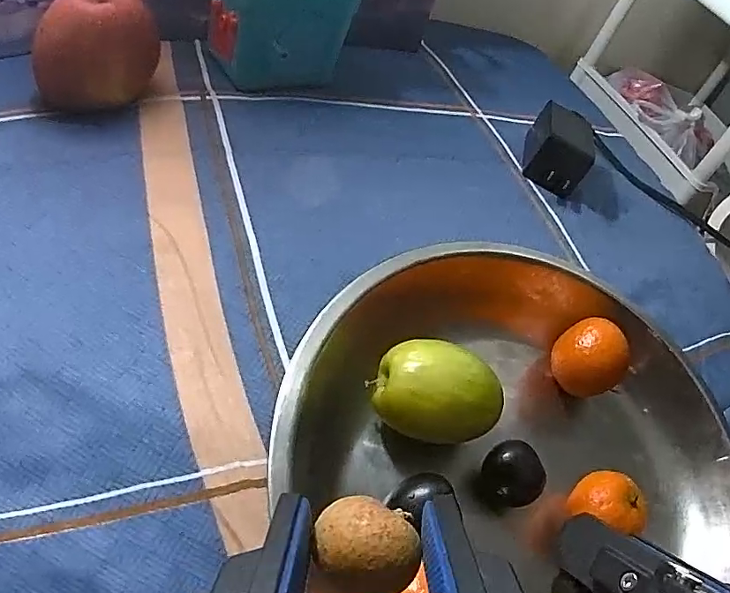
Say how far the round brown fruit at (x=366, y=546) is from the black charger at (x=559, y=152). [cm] 30.8 cm
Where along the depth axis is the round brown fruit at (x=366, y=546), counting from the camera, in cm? 10.6 cm
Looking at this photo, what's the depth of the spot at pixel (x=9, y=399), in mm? 169 mm
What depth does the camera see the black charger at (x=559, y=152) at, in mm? 340 mm
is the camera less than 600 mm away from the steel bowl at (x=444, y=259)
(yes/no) yes
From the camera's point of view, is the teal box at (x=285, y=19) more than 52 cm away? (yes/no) no
